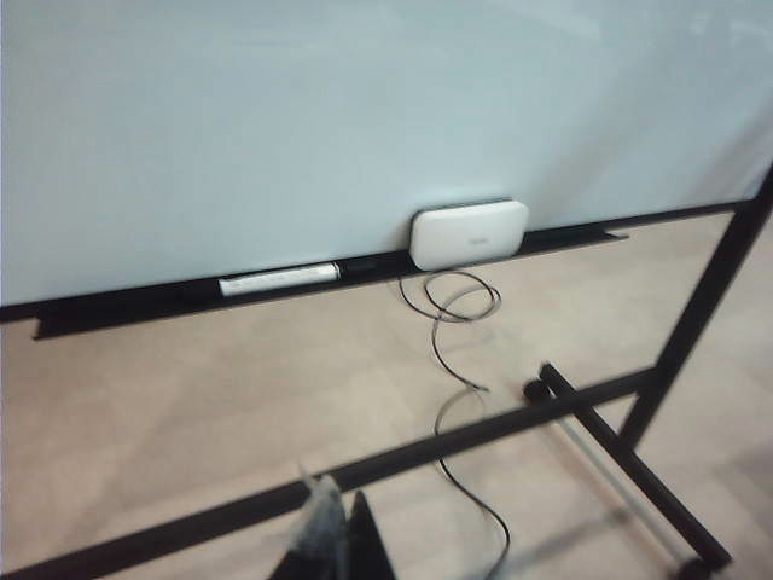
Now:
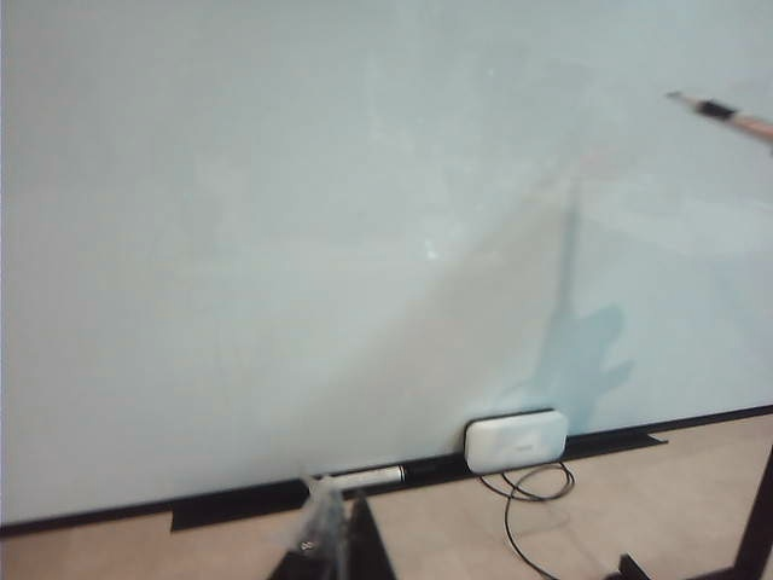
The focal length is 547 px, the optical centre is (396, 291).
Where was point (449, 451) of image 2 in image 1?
[392, 246]
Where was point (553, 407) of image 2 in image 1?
[511, 197]
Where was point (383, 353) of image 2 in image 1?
[310, 111]
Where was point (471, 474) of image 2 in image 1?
[417, 270]
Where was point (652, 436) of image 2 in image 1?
[611, 233]
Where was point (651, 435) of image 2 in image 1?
[610, 232]
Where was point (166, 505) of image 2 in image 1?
[30, 308]
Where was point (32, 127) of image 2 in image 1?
out of view
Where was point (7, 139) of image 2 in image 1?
out of view
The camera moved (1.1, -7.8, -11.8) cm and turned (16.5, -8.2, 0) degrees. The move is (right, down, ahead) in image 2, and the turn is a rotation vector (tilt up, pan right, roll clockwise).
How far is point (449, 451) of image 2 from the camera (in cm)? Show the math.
In image 1: (392, 246)
Lens distortion: small
With the camera's turn undone = (392, 246) rotated by (-16.5, 8.2, 0) degrees = (472, 406)
Disparity in y = 406 − 451 = -45 px
Pixels from centre = 406 − 291 = 115 px
Depth = (focal length × move down − pixels from centre × move ahead) ÷ disparity = (547 × (-7.8) − 115 × (-11.8)) ÷ (-45) = (-4266.6 − (-1357)) ÷ (-45) = -2909.6 ÷ (-45) = 64.7 cm
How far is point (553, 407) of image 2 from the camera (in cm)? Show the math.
In image 1: (511, 197)
Lens distortion: small
With the camera's turn undone = (511, 197) rotated by (-16.5, 8.2, 0) degrees = (595, 355)
Disparity in y = 355 − 407 = -52 px
Pixels from centre = 355 − 291 = 64 px
Depth = (focal length × move down − pixels from centre × move ahead) ÷ disparity = (547 × (-7.8) − 64 × (-11.8)) ÷ (-52) = (-4266.6 − (-755.2)) ÷ (-52) = -3511.4 ÷ (-52) = 67.5 cm
